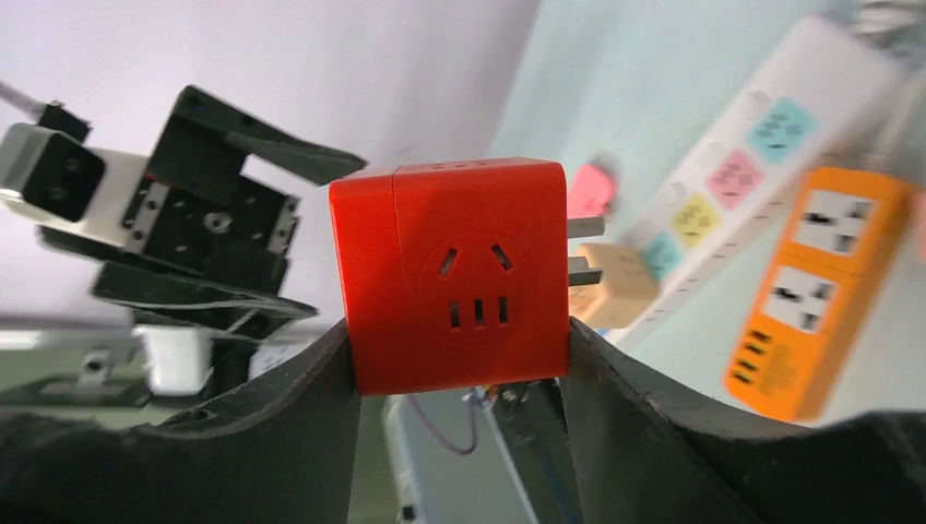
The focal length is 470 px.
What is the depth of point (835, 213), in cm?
27.2
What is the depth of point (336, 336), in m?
0.115
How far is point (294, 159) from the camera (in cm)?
29.9
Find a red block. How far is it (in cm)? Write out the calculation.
Location: (451, 228)
Endpoints: (342, 285), (566, 263)
Apparent size = sqrt((566 - 342)^2 + (285 - 263)^2) = 225 px
Real size: about 5.7 cm
Depth = focal length * real size / apparent size = 470 * 5.7 / 225 = 11.9 cm
